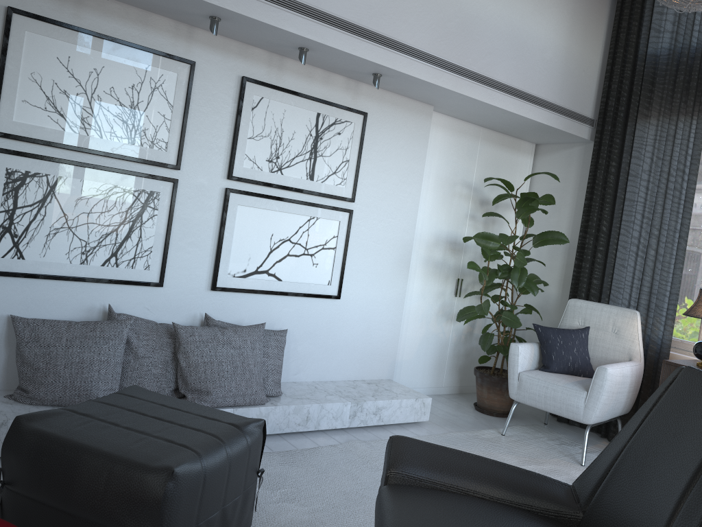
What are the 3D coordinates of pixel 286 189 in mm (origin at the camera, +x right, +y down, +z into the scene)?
(-346, -267, 3241)

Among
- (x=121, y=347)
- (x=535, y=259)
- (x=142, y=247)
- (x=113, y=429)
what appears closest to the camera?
(x=113, y=429)

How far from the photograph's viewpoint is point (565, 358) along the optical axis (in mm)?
3488

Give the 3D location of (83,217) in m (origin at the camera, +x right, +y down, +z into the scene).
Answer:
(-1.18, -0.10, 2.68)

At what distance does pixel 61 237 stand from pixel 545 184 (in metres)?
3.28

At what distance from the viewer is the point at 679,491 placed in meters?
1.28

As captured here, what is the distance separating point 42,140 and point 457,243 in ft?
8.70

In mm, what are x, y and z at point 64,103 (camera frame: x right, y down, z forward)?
(-1223, -575, 2589)

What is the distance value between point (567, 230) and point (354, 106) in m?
1.85

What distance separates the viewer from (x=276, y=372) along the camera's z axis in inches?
122

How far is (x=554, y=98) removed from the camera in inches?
153

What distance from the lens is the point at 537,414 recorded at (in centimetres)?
411

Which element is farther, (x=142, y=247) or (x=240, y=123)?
(x=240, y=123)

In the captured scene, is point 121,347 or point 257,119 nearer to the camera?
point 121,347

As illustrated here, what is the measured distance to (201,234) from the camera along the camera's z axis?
301cm

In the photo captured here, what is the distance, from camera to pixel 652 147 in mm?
3695

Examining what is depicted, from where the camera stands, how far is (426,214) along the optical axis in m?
4.00

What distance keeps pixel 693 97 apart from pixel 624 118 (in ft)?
1.40

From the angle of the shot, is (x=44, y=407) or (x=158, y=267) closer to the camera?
(x=44, y=407)

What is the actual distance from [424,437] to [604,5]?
3.07 m

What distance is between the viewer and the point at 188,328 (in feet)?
9.15

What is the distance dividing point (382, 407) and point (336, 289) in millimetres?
703

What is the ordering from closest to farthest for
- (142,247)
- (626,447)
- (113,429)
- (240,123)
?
(626,447)
(113,429)
(142,247)
(240,123)
